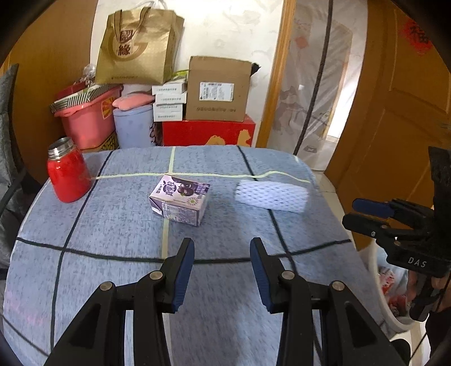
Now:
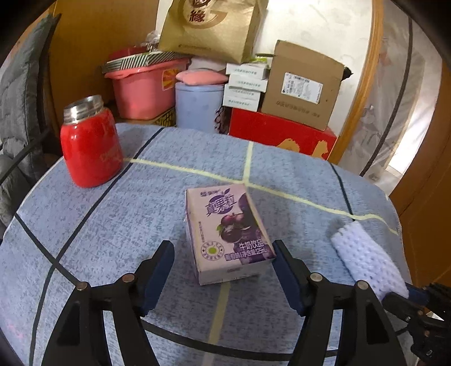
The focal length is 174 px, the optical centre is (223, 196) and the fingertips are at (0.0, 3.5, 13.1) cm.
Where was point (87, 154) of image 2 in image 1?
[69, 177]
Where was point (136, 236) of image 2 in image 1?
[112, 216]
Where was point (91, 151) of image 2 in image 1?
[72, 175]
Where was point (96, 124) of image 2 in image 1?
[72, 157]
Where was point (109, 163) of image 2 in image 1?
[84, 181]
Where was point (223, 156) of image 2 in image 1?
[155, 161]
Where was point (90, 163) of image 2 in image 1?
[72, 183]
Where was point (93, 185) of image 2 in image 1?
[76, 198]
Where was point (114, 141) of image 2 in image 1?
[84, 166]
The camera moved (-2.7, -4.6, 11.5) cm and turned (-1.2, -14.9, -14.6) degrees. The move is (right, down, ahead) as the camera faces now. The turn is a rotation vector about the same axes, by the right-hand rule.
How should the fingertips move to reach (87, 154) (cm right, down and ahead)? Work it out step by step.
In image 1: (69, 177)
Lens distortion: too large to triangulate
Depth ≈ 14.7 cm
Right of the camera ≈ -15.3 cm
Down from the camera ≈ -4.8 cm
Offset = (right, down, depth) - fingertips = (-15.3, -4.8, 14.7) - (0.0, 3.5, 13.1) = (-15.3, -8.3, 1.6) cm
Between the fingers? no
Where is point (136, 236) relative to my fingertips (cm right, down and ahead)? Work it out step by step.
In image 1: (112, 216)
Lens distortion: too large to triangulate
Depth ≈ 13.9 cm
Right of the camera ≈ -7.9 cm
Down from the camera ≈ 3.6 cm
Offset = (right, down, depth) - fingertips = (-7.9, 3.6, 13.9) - (0.0, 3.5, 13.1) = (-7.9, 0.1, 0.8) cm
Between the fingers? no
